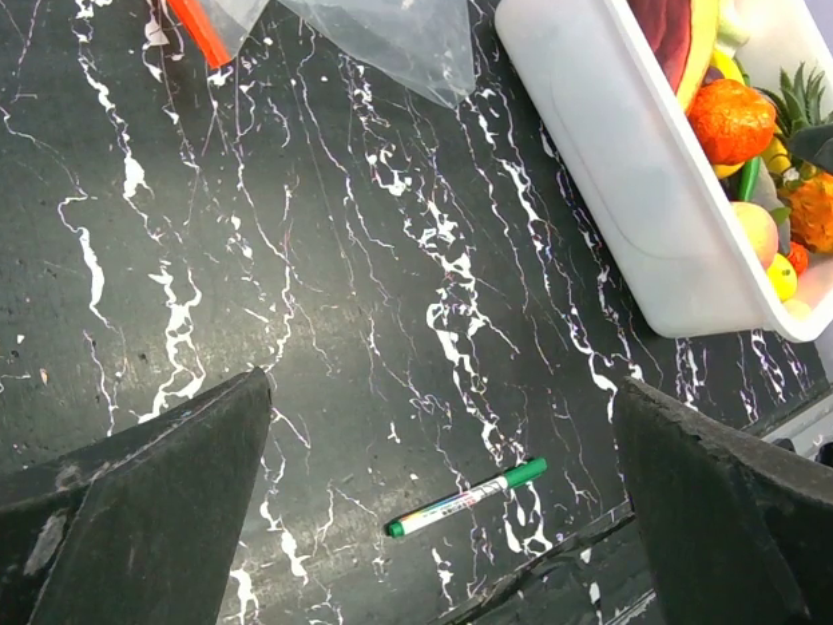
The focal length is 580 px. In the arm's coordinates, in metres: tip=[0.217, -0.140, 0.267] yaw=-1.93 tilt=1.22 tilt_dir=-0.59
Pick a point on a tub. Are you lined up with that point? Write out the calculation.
Tub: at (638, 184)
Spot straight below the gripper: (227, 434)
Gap right in the picture: about 0.298 m
Gap up in the picture: about 0.217 m
Picture right, in the arm's axes = (cos(yaw), sin(yaw)) = (cos(-1.93), sin(-1.93)) = (-0.352, -0.936)
Picture up, in the arm's axes = (-sin(yaw), cos(yaw)) = (0.936, -0.352)
Move = gap right * picture right + gap up * picture up = 0.298 * (-0.352, -0.936) + 0.217 * (0.936, -0.352) = (0.098, -0.355) m
New position = tip + move = (0.217, -0.140) + (0.098, -0.355) = (0.315, -0.495) m
Distance to move = sqrt(0.098^2 + (-0.355)^2) = 0.368 m
Lined up (within 0.02 m)? 0.368 >= 0.02, so no
